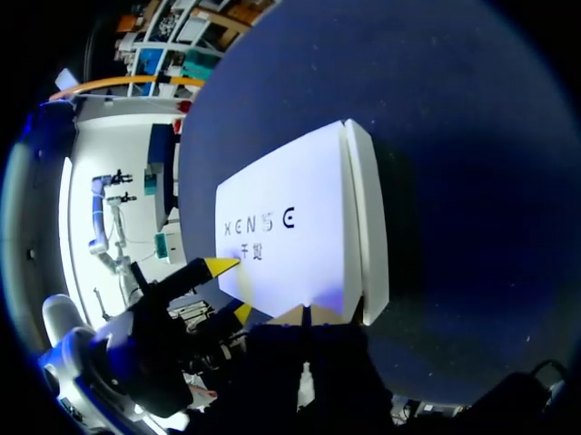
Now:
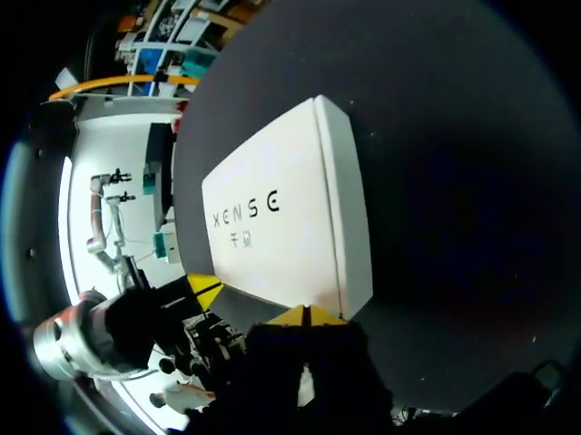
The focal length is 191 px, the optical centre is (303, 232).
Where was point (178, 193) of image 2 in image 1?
[184, 198]
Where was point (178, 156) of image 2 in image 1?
[184, 160]
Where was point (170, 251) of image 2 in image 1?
[171, 251]
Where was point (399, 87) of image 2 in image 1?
[418, 111]
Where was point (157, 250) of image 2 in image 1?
[158, 250]
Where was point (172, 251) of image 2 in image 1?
[173, 251]
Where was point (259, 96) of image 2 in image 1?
[273, 105]
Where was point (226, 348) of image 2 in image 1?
[227, 348]
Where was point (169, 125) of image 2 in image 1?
[171, 126]
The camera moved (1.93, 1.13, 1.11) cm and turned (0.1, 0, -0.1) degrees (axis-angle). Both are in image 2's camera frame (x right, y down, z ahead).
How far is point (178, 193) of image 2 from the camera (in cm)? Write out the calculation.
Match in image 1: (184, 198)
Lens distortion: too large to triangulate
Depth by eye ≈ 55.0 cm
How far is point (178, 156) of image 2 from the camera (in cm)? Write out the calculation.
Match in image 1: (184, 160)
Lens distortion: too large to triangulate
Depth by eye ≈ 55.0 cm
